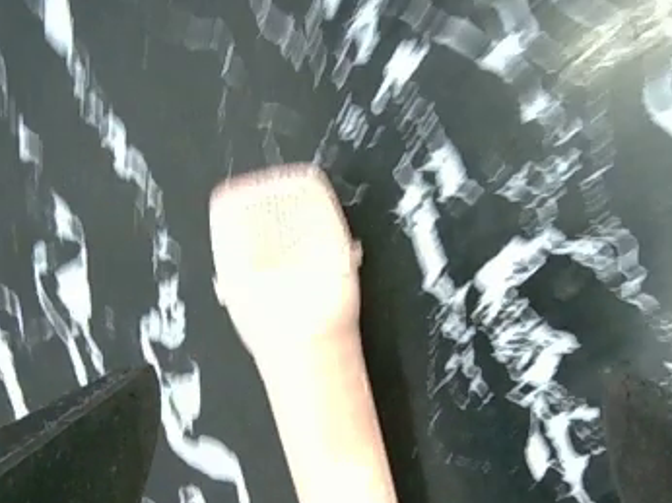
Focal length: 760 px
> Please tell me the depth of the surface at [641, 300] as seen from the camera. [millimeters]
246 mm
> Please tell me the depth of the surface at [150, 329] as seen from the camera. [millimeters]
304 mm
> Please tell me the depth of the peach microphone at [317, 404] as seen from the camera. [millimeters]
250 mm
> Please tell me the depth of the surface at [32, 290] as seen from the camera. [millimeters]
319 mm
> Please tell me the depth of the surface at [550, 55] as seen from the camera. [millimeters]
246 mm
